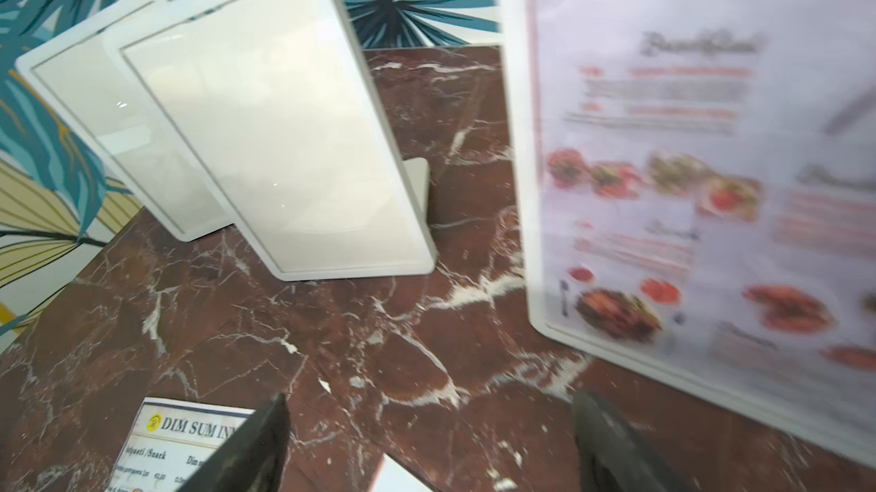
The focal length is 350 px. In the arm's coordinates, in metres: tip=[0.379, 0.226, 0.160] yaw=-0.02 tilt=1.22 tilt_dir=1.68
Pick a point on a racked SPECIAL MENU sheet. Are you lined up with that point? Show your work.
Racked SPECIAL MENU sheet: pixel (737, 27)
Where the gripper would land if it went straight down: (514, 482)
Gap right in the picture ≈ 0.096 m
Gap up in the picture ≈ 0.070 m
Picture right, in the arm's axes = (cos(yaw), sin(yaw)) = (cos(-0.02), sin(-0.02)) = (1.000, -0.020)
Picture up, in the arm's axes = (-sin(yaw), cos(yaw)) = (0.020, 1.000)
Move = gap right * picture right + gap up * picture up = 0.096 * (1.000, -0.020) + 0.070 * (0.020, 1.000) = (0.097, 0.068) m
Target = tip + move = (0.379, 0.226) + (0.097, 0.068) = (0.476, 0.294) m
Length of the move = sqrt(0.097^2 + 0.068^2) = 0.118 m
Lined up (within 0.02 m)? 0.118 >= 0.02, so no
